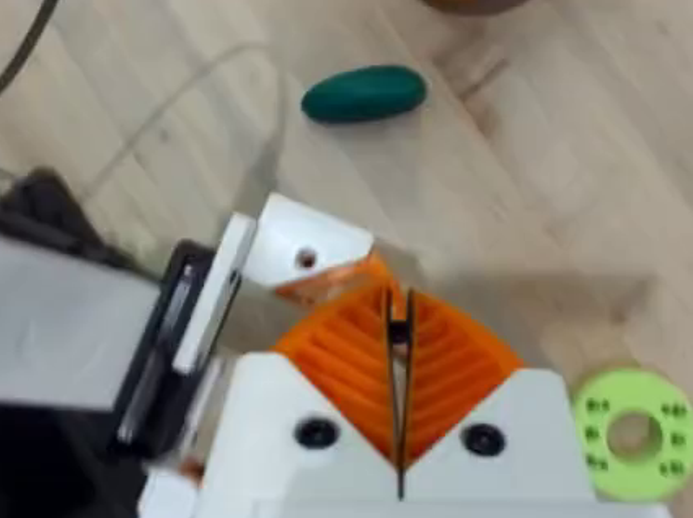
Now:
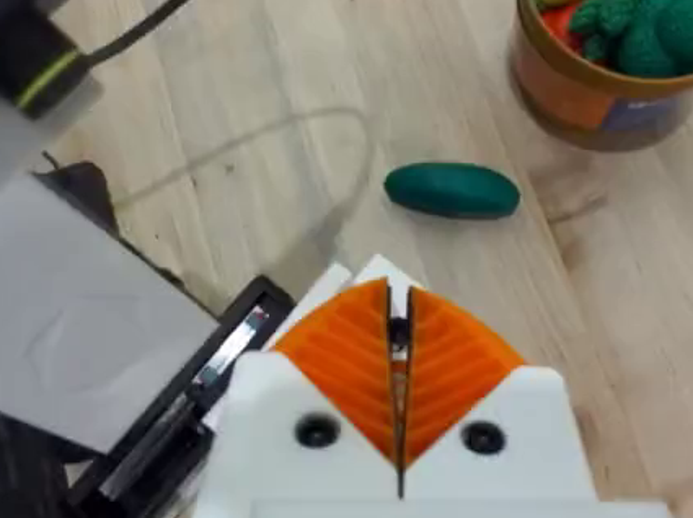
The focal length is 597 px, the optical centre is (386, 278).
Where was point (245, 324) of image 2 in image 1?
[182, 283]
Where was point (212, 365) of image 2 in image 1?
[168, 319]
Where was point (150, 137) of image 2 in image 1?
[86, 127]
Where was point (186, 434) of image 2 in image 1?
[169, 375]
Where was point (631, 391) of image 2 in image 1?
[566, 230]
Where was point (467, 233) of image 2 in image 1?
[388, 131]
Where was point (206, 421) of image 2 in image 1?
[177, 364]
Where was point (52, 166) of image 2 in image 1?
[10, 182]
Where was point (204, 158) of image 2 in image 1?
[139, 132]
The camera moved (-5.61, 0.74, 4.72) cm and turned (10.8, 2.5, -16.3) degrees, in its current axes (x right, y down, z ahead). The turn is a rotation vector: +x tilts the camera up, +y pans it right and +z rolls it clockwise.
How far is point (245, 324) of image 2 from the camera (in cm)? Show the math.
Same point in image 1: (182, 283)
Lens distortion: small
Without the rotation = (182, 283) rotated by (-10.8, -2.5, 16.3) degrees = (141, 333)
Shift in x = 141 − 245 = -104 px
Pixels from centre = 141 − 386 = -245 px
Depth = (focal length × move right − pixels from centre × move ahead) ÷ shift = (597 × (-5.61) − (-245) × 4.72) ÷ (-104) = (-3349.17 − (-1156.4)) ÷ (-104) = -2192.77 ÷ (-104) = 21.1 cm
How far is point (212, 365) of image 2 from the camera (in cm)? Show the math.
Same point in image 1: (168, 319)
Lens distortion: small
Without the rotation = (168, 319) rotated by (-10.8, -2.5, 16.3) degrees = (114, 365)
Shift in x = 114 − 212 = -98 px
Pixels from centre = 114 − 386 = -272 px
Depth = (focal length × move right − pixels from centre × move ahead) ÷ shift = (597 × (-5.61) − (-272) × 4.72) ÷ (-98) = (-3349.17 − (-1283.84)) ÷ (-98) = -2065.33 ÷ (-98) = 21.1 cm
